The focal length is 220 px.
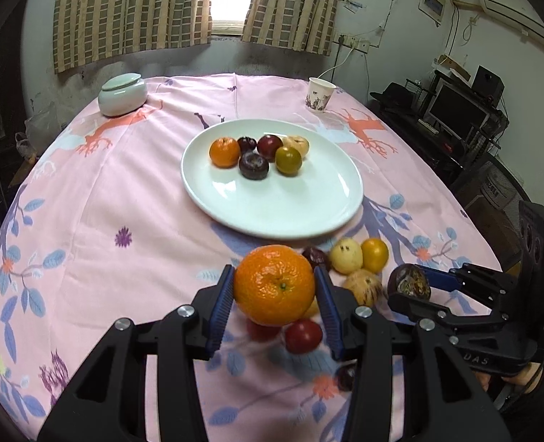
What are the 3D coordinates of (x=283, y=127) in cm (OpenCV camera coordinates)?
(2.1, -17.0, 37.6)

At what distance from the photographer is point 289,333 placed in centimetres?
16.8

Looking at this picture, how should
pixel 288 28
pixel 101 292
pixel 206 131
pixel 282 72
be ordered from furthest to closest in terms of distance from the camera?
1. pixel 282 72
2. pixel 288 28
3. pixel 206 131
4. pixel 101 292

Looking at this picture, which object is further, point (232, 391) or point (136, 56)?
point (136, 56)

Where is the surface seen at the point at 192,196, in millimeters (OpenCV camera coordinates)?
(-87, -26, 228)

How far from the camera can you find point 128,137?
1.109 ft

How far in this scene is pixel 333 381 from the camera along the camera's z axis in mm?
156

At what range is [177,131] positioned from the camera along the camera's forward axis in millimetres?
364

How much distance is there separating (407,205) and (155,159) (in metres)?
0.425

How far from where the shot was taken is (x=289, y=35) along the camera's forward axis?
754 millimetres

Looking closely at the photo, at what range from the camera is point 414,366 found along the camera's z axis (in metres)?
0.050

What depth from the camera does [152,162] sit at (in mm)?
302

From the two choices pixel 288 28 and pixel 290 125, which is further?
pixel 288 28

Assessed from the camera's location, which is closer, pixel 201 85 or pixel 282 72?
pixel 201 85

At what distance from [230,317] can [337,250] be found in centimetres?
12.6

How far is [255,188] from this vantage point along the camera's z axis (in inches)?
11.51

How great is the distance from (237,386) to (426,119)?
5.974ft

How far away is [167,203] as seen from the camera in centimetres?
25.8

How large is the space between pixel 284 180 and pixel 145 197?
195mm

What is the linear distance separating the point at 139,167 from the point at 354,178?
13.04 inches

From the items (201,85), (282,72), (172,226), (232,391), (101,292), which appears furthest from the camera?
(282,72)

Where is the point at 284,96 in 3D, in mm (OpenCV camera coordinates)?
(35, -355, 556)

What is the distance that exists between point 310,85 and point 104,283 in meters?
0.571
